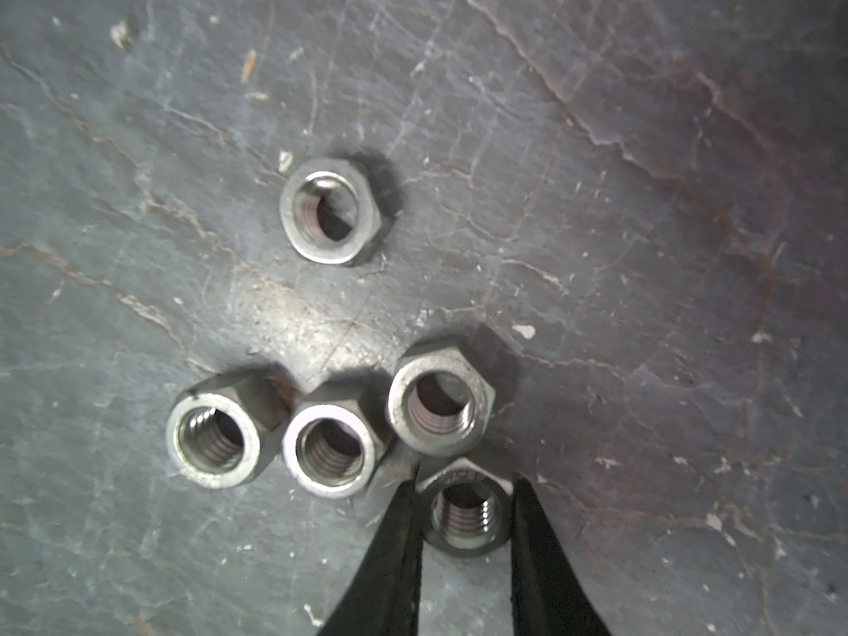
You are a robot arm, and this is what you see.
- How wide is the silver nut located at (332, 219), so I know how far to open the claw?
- 0.8 inches.
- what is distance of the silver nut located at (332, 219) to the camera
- 3.5 inches.
